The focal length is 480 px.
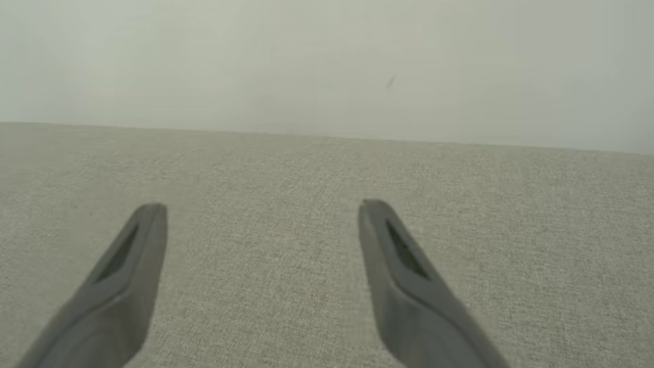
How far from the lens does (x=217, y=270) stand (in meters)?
0.250

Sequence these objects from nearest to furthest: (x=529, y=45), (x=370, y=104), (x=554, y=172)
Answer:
(x=554, y=172) < (x=529, y=45) < (x=370, y=104)

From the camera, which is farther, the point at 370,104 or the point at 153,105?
the point at 153,105

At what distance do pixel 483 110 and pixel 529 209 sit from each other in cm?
24.9

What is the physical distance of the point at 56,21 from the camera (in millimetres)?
597

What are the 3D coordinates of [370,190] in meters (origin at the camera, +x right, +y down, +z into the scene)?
(0.028, 0.004, 0.317)

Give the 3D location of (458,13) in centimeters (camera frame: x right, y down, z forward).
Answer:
(12.6, -16.6, 48.0)

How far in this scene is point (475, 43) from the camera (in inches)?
19.27

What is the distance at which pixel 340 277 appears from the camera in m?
0.243

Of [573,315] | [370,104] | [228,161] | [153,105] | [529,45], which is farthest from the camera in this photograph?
[153,105]

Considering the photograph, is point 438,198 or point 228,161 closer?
point 438,198

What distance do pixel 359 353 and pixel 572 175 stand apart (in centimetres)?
20.7

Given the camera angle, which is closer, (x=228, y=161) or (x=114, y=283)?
(x=114, y=283)

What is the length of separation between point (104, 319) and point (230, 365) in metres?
0.137

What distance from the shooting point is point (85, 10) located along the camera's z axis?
57.9 centimetres

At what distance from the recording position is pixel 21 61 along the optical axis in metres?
0.640

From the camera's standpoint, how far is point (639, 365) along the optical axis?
19.4cm

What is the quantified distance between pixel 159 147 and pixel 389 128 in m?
0.264

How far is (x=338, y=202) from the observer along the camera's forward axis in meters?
0.305

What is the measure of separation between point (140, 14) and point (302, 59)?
209 millimetres

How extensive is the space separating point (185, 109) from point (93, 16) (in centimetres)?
16.2

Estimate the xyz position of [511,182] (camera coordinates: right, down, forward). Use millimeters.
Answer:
(119, -1, 321)

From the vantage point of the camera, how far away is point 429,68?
511 millimetres
